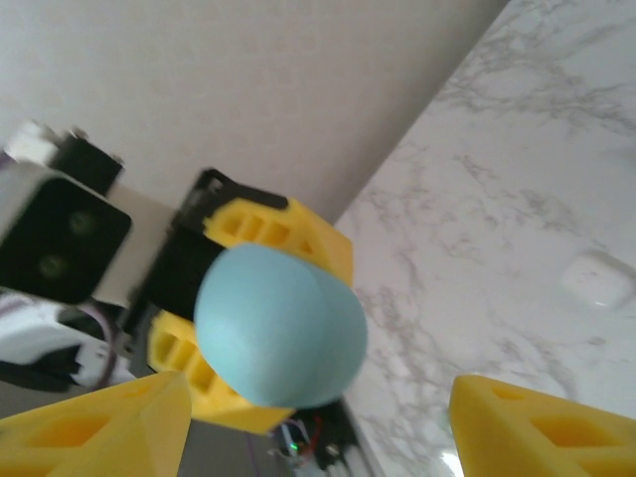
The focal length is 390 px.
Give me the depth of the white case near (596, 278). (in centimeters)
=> Depth: 37.7 centimeters.
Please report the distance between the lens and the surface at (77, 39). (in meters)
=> Roughly 0.524 meters from the viewpoint.
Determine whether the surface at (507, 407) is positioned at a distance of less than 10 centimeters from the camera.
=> Yes.
